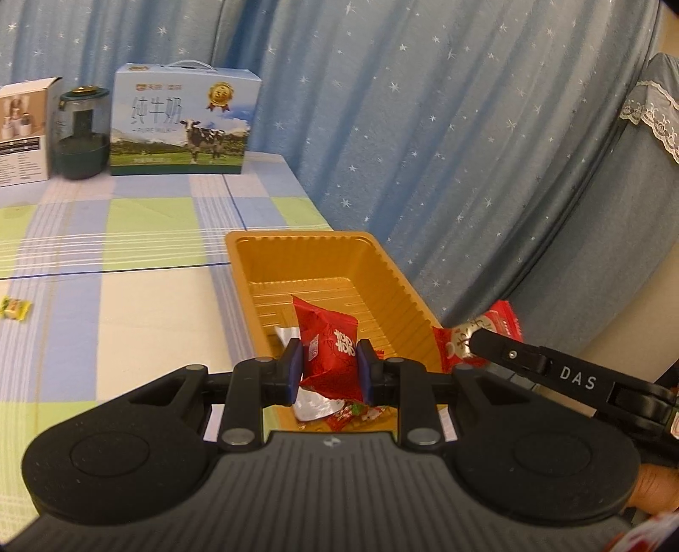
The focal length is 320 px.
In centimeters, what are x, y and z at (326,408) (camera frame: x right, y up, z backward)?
(-0.5, -13.1, -27.8)

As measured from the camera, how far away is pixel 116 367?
0.256 metres

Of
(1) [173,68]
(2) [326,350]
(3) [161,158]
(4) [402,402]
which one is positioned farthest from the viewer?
(3) [161,158]

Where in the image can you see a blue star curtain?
(446,128)

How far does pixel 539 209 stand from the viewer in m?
1.022

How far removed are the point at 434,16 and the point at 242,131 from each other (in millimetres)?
572

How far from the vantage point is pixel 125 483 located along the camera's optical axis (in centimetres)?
3.9

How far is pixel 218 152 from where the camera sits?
0.568 meters

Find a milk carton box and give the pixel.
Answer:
[183, 123]

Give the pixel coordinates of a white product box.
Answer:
(26, 132)

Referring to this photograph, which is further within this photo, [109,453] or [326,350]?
[326,350]

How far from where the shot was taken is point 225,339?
0.334 metres

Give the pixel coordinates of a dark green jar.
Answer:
[81, 136]

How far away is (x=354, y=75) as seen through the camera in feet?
2.271

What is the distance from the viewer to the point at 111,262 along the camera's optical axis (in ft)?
1.135

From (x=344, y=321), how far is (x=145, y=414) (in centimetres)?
11.2

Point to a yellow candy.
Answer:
(15, 308)

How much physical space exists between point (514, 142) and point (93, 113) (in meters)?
1.114

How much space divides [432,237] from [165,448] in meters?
1.149

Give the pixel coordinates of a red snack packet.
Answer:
[329, 346]

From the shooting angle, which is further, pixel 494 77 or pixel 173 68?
pixel 494 77

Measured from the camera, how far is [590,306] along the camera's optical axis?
81.2cm

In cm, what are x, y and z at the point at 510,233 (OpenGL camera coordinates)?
(64.6, 12.8, -100.9)
